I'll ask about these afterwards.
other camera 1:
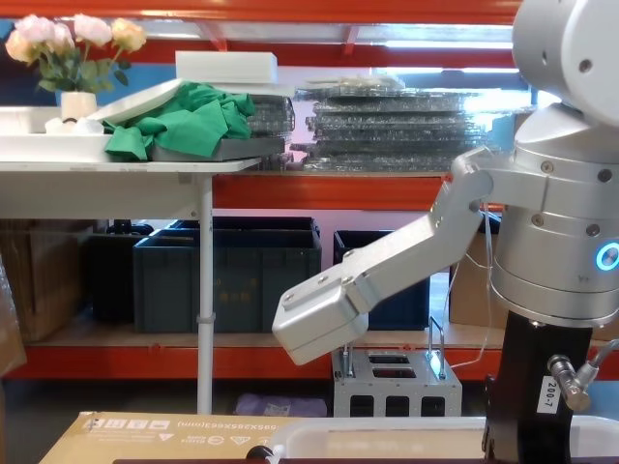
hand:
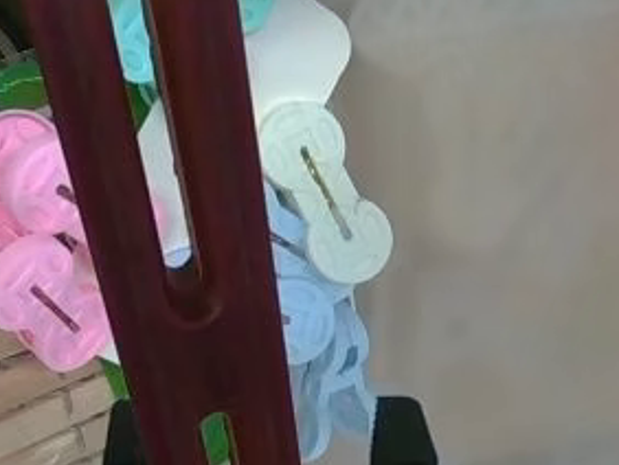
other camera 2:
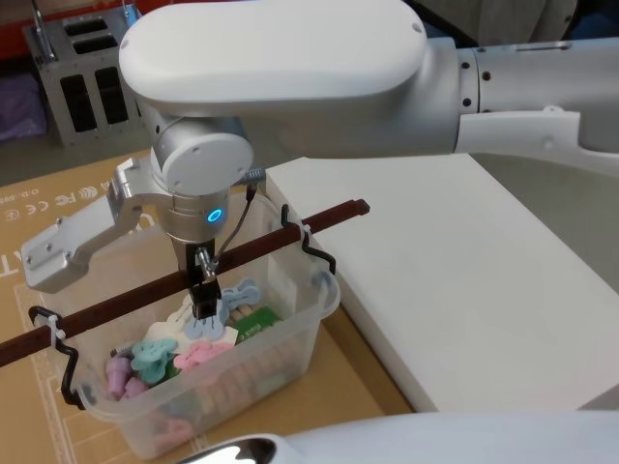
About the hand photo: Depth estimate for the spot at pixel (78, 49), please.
87 millimetres

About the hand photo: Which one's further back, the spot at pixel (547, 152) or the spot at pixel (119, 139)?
the spot at pixel (547, 152)

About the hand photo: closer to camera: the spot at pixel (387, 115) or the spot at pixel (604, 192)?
the spot at pixel (387, 115)

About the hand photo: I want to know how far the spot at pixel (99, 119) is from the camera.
91 millimetres

